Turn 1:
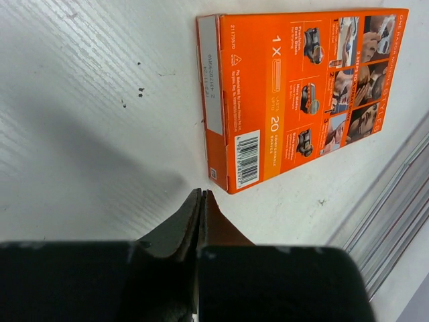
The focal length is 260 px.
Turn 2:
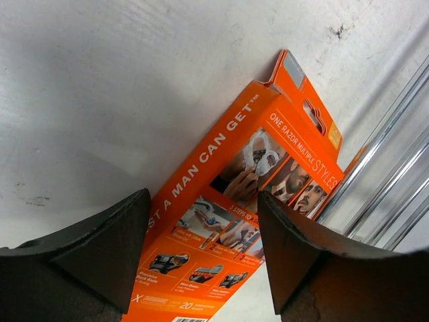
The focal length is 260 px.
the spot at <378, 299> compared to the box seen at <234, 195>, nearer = spot at <378, 299>
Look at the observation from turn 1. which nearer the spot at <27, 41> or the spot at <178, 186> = spot at <27, 41>
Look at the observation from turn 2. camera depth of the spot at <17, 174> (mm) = 118
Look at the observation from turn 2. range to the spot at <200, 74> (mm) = 132
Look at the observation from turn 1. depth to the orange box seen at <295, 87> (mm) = 160
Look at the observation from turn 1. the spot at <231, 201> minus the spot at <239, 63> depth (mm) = 68
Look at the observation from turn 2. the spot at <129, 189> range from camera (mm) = 147
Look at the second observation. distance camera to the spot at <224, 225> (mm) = 158
